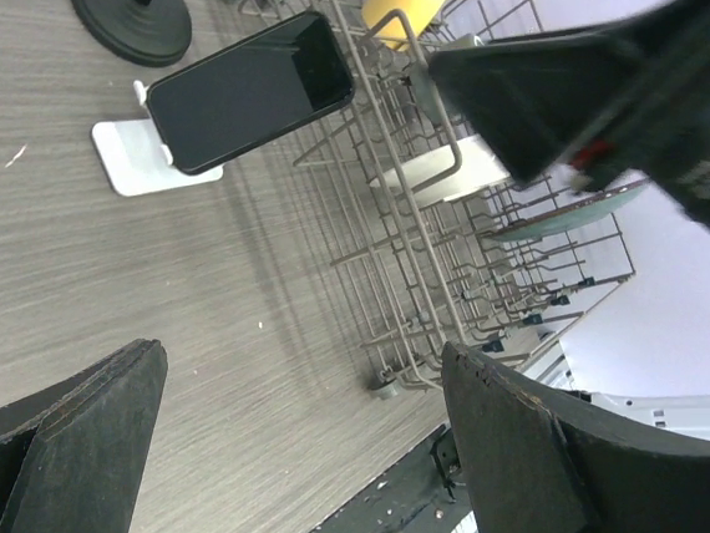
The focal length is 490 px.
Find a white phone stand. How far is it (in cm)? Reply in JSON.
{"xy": [132, 151], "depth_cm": 41.5}
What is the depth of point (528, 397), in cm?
9.6
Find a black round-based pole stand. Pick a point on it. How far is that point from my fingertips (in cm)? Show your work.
Where the fingertips would meet: at (301, 347), depth ≈ 14.9 cm
Black round-based pole stand: at (141, 23), depth ≈ 44.1 cm
Forward = object depth − fingertip depth = 44.1 − 14.9 = 29.2 cm
Right of the fingertips ≈ -15.3 cm
Down from the fingertips ≈ -25.9 cm
Straight-line distance = √(forward² + right² + down²) = √(29.2² + (-15.3)² + (-25.9)²) = 41.9 cm
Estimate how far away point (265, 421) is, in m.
0.437
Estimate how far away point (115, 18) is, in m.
0.427
